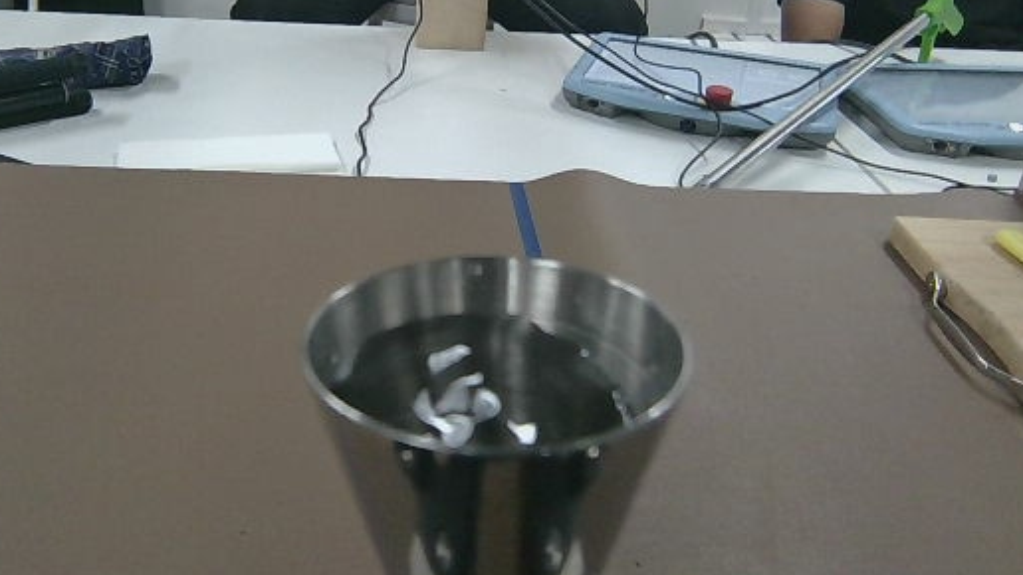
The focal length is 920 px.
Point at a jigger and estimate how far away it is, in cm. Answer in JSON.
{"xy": [496, 391], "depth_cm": 14.1}
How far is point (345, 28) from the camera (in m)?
1.30
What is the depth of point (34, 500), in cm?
37.4
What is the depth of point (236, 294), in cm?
51.3
